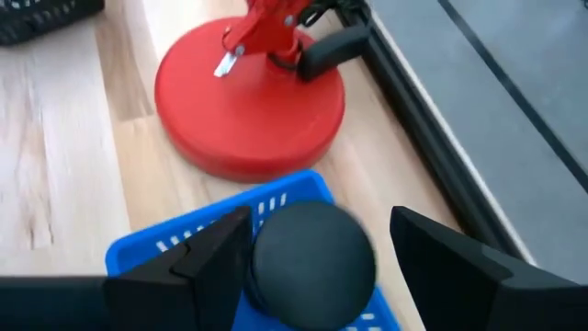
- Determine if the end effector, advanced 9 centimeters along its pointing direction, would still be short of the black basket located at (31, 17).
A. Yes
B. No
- A. Yes
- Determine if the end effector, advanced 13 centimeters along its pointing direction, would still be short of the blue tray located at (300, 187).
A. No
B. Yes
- A. No
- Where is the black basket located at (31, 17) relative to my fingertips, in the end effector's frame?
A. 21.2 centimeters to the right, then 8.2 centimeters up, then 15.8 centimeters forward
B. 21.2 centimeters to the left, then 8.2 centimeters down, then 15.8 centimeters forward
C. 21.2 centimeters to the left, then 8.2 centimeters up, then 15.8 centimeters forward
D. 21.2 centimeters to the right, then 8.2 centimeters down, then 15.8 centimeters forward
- C. 21.2 centimeters to the left, then 8.2 centimeters up, then 15.8 centimeters forward
